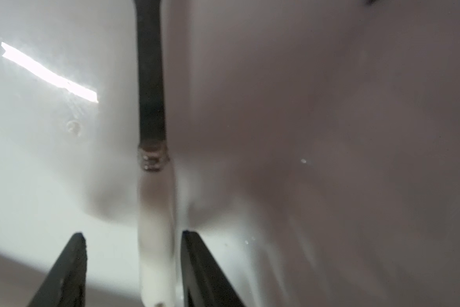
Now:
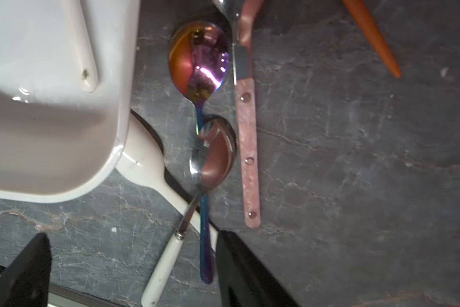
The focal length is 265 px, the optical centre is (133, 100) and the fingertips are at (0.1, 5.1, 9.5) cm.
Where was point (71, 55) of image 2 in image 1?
[142, 278]
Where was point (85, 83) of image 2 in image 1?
out of view
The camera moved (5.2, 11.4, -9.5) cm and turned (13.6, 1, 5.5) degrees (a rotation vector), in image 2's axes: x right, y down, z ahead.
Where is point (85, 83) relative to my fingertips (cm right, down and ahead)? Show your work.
In image 1: out of view, so can't triangulate
Depth by eye ≈ 18.2 cm
Right of the camera = (x - centre x) × depth / focal length = (85 - 133) × 18.2 / 265 = -3.3 cm
Down from the camera = (y - centre y) × depth / focal length = (83 - 100) × 18.2 / 265 = -1.2 cm
From the fingertips = (right, down, depth) - fingertips = (-3.3, -1.2, 18.2) - (0.1, 5.1, 9.5) = (-3.4, -6.3, 8.7) cm
Is that point where the fingertips would close? no
